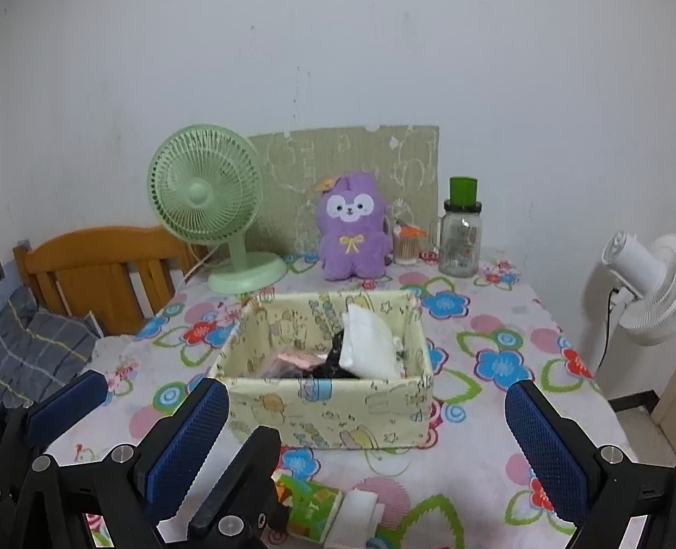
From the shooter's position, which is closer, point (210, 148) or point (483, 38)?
point (210, 148)

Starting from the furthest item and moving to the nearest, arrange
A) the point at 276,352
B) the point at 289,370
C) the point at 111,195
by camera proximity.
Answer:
the point at 111,195, the point at 276,352, the point at 289,370

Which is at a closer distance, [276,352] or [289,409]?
[289,409]

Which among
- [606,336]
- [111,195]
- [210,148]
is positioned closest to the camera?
[210,148]

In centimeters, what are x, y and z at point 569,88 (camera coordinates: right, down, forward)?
(50.4, -42.6, 53.1)

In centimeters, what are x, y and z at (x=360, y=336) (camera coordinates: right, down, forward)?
(2.2, 6.1, 33.0)

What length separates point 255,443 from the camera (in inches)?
3.88

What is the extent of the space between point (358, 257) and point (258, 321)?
277 mm

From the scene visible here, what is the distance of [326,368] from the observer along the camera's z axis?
347 mm

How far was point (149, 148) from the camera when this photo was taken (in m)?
0.701

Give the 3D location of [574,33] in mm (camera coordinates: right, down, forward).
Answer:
(511, -557, 464)

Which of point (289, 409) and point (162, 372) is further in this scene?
point (162, 372)

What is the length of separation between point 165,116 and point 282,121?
0.304 meters

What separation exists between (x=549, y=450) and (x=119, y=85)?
1002 mm

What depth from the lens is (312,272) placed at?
0.691 meters

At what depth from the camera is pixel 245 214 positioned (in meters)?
0.552

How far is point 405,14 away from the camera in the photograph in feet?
1.722

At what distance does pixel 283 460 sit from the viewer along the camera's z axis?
29.2 centimetres

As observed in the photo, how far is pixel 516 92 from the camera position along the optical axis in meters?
0.564

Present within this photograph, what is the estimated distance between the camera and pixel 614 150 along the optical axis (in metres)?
0.565

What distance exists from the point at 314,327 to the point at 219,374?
0.151 metres

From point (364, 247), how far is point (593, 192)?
1.914ft

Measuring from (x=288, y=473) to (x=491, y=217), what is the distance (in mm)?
656
